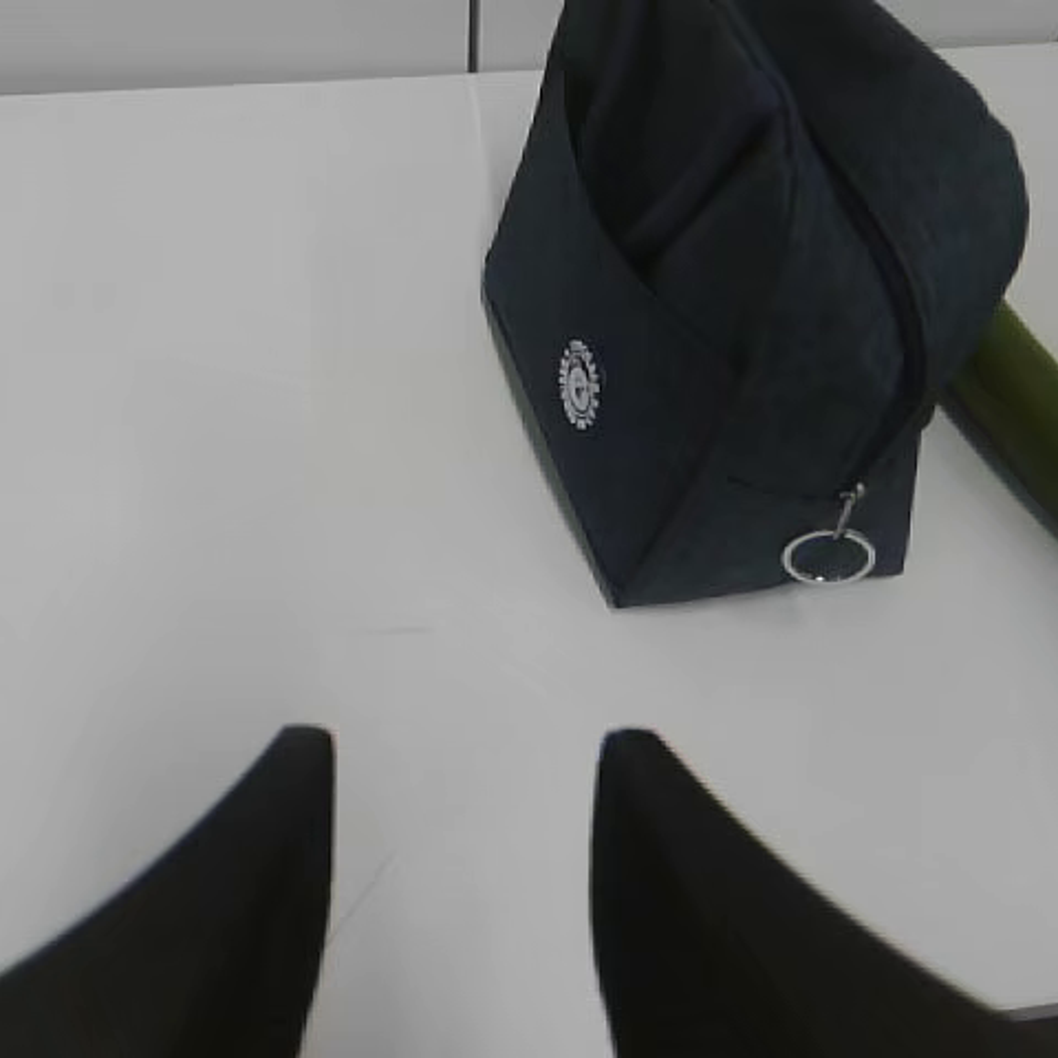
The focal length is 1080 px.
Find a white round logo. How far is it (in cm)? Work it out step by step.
Pixel: (580, 380)
Edges: (579, 340), (579, 428)
Apparent size = 428 - 340 = 88 px
Physical size ~ 3.1 cm
Depth = focal length * physical size / apparent size = 1080 * 3.1 / 88 = 38.0 cm
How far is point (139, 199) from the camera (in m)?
0.52
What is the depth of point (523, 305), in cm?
43.6
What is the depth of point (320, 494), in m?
0.41
